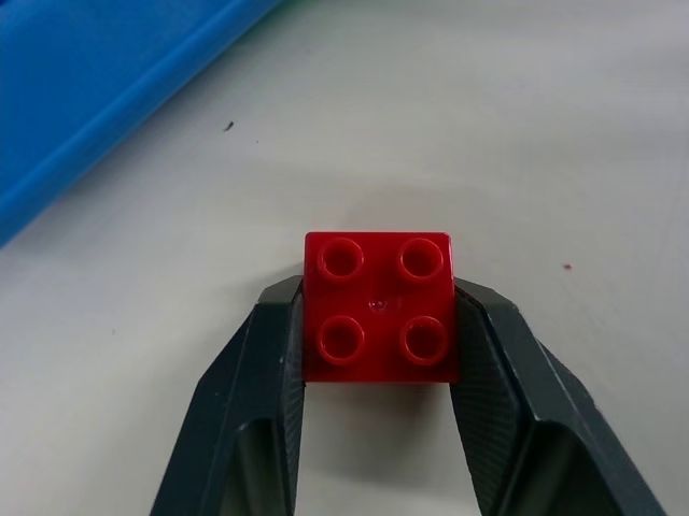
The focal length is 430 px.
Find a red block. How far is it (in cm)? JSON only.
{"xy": [379, 289], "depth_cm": 9.2}
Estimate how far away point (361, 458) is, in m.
0.094
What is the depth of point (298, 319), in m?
0.086
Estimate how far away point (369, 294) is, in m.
0.091
